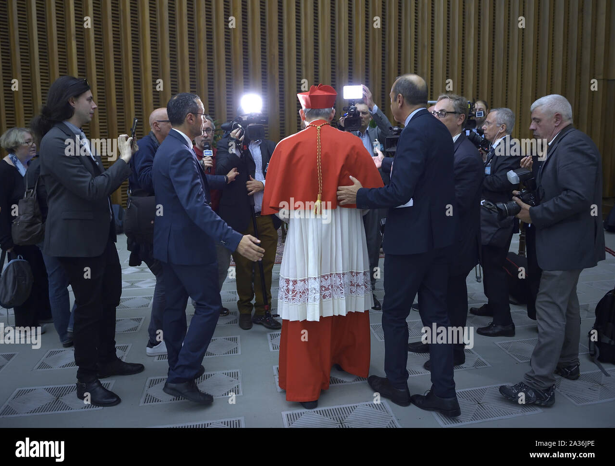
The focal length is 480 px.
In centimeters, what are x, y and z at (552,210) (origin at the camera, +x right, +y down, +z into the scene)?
(120, -11, 234)

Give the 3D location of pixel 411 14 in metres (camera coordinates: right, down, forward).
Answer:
(1.84, -3.87, 8.42)

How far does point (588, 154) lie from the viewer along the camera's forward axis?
233 cm

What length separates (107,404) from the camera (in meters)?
2.41

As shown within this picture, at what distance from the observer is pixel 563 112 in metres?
2.44

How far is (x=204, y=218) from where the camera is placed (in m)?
2.24

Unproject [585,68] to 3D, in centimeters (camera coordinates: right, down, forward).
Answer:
(565, -334, 969)

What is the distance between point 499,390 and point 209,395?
4.99 feet

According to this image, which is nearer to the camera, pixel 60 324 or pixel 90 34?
pixel 60 324

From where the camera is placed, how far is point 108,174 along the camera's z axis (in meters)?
2.36

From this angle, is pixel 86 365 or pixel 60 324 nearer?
pixel 86 365

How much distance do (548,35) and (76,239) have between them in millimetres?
9941

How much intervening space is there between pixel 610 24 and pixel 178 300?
10.7m

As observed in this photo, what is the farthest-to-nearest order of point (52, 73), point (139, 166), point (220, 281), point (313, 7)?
point (313, 7), point (52, 73), point (220, 281), point (139, 166)

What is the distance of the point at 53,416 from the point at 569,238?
2.69 metres

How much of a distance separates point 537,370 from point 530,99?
27.8 ft

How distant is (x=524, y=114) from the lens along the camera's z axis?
31.5ft

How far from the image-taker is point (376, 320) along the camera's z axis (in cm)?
372

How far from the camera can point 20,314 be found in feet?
11.3

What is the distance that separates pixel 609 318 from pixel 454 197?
1.39m

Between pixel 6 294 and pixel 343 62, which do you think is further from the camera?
pixel 343 62

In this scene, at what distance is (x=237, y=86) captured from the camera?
7.40m

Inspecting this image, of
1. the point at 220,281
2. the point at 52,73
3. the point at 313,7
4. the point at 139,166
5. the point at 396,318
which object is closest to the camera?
the point at 396,318
